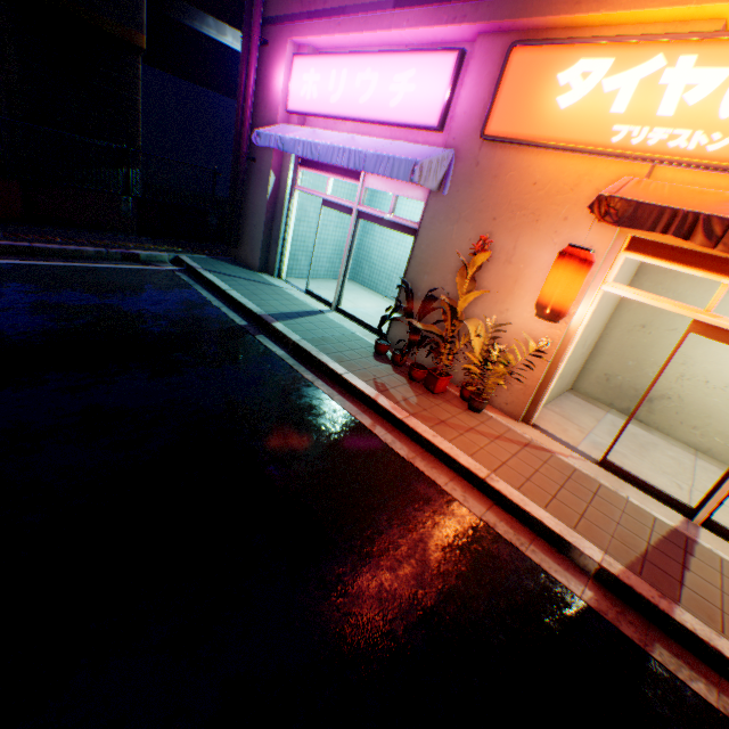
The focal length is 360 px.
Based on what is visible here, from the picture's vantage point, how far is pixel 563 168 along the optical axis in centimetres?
519

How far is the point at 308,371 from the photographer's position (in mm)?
6320

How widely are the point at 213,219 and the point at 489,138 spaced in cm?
964

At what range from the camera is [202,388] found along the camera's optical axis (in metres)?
5.12

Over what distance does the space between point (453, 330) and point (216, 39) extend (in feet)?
74.7

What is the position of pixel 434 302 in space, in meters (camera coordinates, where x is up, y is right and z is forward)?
(1.14, 1.29, 6.71)

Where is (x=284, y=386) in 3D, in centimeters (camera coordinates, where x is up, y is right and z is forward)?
(-35, -126, 572)

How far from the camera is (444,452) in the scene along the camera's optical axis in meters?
4.88

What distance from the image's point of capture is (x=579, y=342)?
666cm

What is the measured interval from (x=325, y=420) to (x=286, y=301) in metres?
4.53

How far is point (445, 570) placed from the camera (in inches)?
137

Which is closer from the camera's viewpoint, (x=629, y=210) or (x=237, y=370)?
(x=629, y=210)

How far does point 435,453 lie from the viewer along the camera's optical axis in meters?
4.98

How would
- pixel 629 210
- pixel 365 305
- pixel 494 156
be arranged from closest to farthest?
pixel 629 210 → pixel 494 156 → pixel 365 305

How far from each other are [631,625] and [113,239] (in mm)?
12675

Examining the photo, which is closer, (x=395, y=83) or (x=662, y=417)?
(x=395, y=83)

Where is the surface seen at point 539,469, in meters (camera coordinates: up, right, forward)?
(-1.46, 2.42, 5.04)

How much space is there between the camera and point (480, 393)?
20.4 ft

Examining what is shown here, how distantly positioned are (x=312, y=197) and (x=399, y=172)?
475cm

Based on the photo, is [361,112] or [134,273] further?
[134,273]

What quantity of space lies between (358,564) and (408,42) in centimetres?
848

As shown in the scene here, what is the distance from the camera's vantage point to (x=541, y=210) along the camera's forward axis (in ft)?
17.9

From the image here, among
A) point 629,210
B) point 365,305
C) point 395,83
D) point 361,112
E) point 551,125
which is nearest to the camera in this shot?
point 629,210
